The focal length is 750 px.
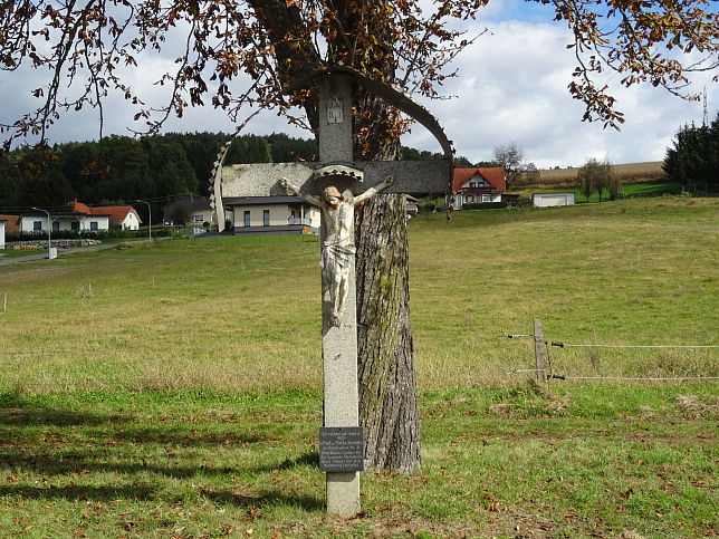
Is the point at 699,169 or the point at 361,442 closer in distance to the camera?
the point at 361,442

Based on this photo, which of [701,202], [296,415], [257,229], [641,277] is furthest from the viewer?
[257,229]

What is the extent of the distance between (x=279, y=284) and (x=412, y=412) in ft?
98.0

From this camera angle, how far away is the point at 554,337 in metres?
21.8

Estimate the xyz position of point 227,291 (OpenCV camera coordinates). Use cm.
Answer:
(-644, 109, 3638)

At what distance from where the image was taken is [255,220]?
71.4m

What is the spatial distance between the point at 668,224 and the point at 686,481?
150 ft

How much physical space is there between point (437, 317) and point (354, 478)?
19.7 metres

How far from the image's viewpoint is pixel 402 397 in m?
8.17

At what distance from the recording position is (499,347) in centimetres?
1983

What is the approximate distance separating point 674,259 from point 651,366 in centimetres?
2376

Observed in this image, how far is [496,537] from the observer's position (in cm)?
594

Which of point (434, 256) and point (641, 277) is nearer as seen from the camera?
point (641, 277)

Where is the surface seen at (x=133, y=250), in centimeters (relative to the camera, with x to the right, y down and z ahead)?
(-1894, -159, 6262)

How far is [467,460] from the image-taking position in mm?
8258

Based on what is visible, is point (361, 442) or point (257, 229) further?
point (257, 229)

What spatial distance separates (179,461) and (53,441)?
7.43 feet

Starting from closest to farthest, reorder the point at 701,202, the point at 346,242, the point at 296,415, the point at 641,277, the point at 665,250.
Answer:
the point at 346,242, the point at 296,415, the point at 641,277, the point at 665,250, the point at 701,202

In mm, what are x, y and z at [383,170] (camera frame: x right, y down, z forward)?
(220, -912, 6863)

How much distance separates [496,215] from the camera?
6588cm

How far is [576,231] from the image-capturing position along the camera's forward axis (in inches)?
1930

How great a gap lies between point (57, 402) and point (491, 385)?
24.8ft

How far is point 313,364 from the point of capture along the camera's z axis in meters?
14.9
